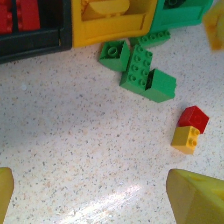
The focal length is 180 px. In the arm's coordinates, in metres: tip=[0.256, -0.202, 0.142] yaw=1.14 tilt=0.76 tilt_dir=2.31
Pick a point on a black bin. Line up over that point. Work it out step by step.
Black bin: at (12, 51)
Spot straight below the gripper: (50, 162)
Offset right in the picture ≈ -0.050 m
Offset up in the picture ≈ 0.117 m
Picture right, in the arm's axes = (cos(yaw), sin(yaw)) = (cos(1.14), sin(1.14)) = (0.418, 0.909)
Picture up, in the arm's axes = (-sin(yaw), cos(yaw)) = (-0.909, 0.418)
Move = offset right × picture right + offset up × picture up = -0.050 × (0.418, 0.909) + 0.117 × (-0.909, 0.418) = (-0.127, 0.003) m
Target = tip + move = (0.256, -0.202) + (-0.127, 0.003) = (0.129, -0.199) m
Length of the move = √((-0.127)² + 0.003²) = 0.127 m
Lined up to begin with (within 0.02 m)? 0.127 ≥ 0.02, so no
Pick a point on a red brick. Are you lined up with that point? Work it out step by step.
Red brick: at (194, 119)
Spot straight below the gripper: (50, 162)
Offset right in the picture ≈ 0.206 m
Offset up in the picture ≈ 0.061 m
Picture right, in the arm's axes = (cos(yaw), sin(yaw)) = (cos(1.14), sin(1.14)) = (0.418, 0.909)
Picture up, in the arm's axes = (-sin(yaw), cos(yaw)) = (-0.909, 0.418)
Move = offset right × picture right + offset up × picture up = 0.206 × (0.418, 0.909) + 0.061 × (-0.909, 0.418) = (0.031, 0.213) m
Target = tip + move = (0.256, -0.202) + (0.031, 0.213) = (0.287, 0.011) m
Length of the move = √(0.031² + 0.213²) = 0.215 m
Lined up (within 0.02 m)? 0.215 ≥ 0.02, so no
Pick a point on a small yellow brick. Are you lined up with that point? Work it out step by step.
Small yellow brick: at (185, 139)
Spot straight below the gripper: (50, 162)
Offset right in the picture ≈ 0.182 m
Offset up in the picture ≈ 0.031 m
Picture right, in the arm's axes = (cos(yaw), sin(yaw)) = (cos(1.14), sin(1.14)) = (0.418, 0.909)
Picture up, in the arm's axes = (-sin(yaw), cos(yaw)) = (-0.909, 0.418)
Move = offset right × picture right + offset up × picture up = 0.182 × (0.418, 0.909) + 0.031 × (-0.909, 0.418) = (0.048, 0.178) m
Target = tip + move = (0.256, -0.202) + (0.048, 0.178) = (0.304, -0.024) m
Length of the move = √(0.048² + 0.178²) = 0.184 m
Lined up (within 0.02 m)? 0.184 ≥ 0.02, so no
